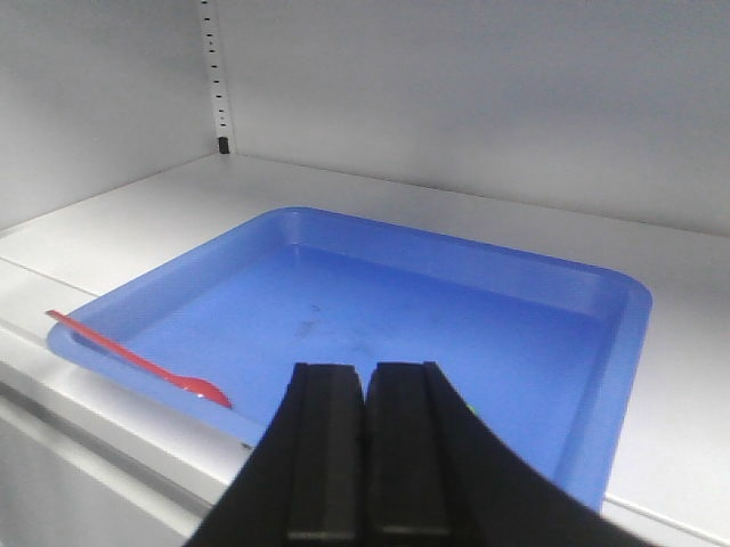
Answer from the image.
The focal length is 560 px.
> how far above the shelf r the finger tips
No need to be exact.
I'd estimate 145 mm.
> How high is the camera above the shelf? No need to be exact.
The camera is at 225 mm.
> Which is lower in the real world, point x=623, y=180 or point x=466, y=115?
It's point x=623, y=180.
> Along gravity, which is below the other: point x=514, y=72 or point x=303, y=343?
Point x=303, y=343 is lower.
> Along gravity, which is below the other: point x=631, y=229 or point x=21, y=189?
It's point x=631, y=229.
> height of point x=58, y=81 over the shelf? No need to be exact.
It's 135 mm up.
